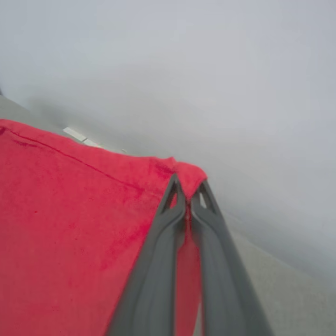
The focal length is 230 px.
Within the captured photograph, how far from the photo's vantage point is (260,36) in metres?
0.337

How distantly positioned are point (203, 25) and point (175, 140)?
0.840 feet

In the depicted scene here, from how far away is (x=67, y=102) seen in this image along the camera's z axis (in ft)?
2.397

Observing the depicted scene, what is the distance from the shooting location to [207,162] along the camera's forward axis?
541 millimetres

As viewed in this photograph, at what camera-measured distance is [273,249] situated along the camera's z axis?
58.1 cm

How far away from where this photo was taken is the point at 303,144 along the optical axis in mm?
391

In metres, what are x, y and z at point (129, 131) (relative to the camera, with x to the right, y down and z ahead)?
(-0.107, -0.101, 0.640)

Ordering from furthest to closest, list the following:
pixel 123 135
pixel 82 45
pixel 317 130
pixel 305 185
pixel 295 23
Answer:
pixel 123 135 → pixel 82 45 → pixel 305 185 → pixel 317 130 → pixel 295 23

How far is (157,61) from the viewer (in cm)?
46.4

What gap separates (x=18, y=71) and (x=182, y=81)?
65.8 cm

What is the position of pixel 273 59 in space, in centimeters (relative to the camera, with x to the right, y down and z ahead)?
(16.5, -17.1, 34.5)

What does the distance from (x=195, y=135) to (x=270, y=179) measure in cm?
18.9

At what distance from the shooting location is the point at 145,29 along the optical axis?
438 mm

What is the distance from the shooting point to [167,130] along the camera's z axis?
0.556m

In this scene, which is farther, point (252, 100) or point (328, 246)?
point (328, 246)

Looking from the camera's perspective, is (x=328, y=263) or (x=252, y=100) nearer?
(x=252, y=100)

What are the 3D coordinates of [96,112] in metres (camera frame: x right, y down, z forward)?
(-0.204, -0.161, 0.672)

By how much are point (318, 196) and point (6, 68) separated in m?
1.048

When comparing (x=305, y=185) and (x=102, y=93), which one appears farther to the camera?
(x=102, y=93)

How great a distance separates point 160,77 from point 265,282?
1.382 feet

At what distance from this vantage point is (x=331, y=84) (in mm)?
319

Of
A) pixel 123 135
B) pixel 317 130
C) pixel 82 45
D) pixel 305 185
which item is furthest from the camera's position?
pixel 123 135

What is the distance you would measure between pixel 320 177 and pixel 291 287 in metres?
0.208
